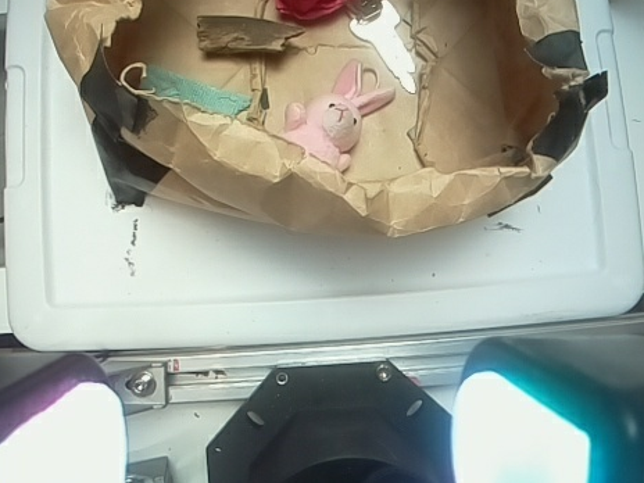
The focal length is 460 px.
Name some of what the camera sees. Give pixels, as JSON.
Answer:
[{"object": "paper wall", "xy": [437, 192]}, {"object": "blue cloth", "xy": [195, 90]}]

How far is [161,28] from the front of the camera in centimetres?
28.3

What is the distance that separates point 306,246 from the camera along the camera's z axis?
0.967 feet

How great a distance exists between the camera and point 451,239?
0.994 ft

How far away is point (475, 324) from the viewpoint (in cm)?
30.2

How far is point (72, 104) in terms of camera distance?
0.285 m
